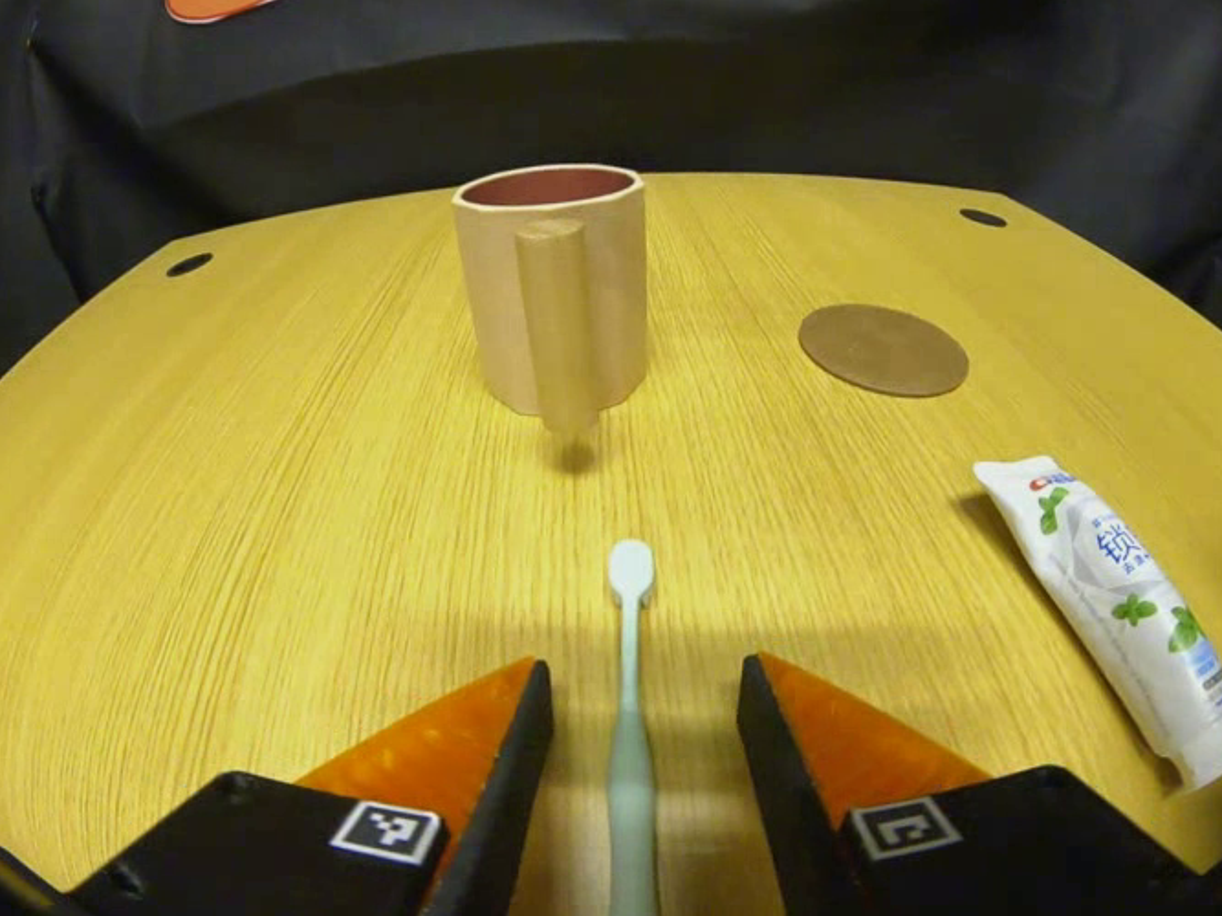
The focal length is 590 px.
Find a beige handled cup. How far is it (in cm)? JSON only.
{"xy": [578, 350], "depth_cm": 17.7}
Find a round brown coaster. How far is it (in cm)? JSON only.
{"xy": [880, 350], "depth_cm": 27.2}
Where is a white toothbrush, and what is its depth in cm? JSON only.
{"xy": [627, 790], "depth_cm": 11.8}
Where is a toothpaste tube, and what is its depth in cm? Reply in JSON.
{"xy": [1116, 598], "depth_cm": 13.2}
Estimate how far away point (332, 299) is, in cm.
33.3
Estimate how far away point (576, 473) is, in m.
0.213
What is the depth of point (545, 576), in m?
0.178
